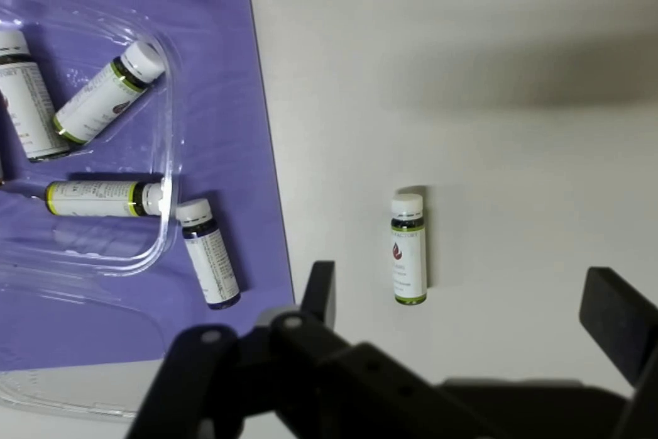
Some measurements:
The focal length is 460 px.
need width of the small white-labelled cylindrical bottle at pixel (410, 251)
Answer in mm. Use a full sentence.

Width-wise, the small white-labelled cylindrical bottle at pixel (410, 251) comes in at 25 millimeters.

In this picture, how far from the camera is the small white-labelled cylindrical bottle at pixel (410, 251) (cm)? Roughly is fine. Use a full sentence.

The distance between the lens and the small white-labelled cylindrical bottle at pixel (410, 251) is 32 centimeters.

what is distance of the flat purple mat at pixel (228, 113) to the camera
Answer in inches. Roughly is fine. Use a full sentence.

From the viewpoint of this photo, the flat purple mat at pixel (228, 113) is 12 inches away.

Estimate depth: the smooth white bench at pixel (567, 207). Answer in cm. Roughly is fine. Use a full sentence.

The smooth white bench at pixel (567, 207) sits 33 centimeters from the camera.

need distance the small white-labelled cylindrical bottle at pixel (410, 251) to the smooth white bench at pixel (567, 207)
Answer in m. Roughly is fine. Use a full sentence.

As the crow flies, the small white-labelled cylindrical bottle at pixel (410, 251) to the smooth white bench at pixel (567, 207) is 0.12 meters.

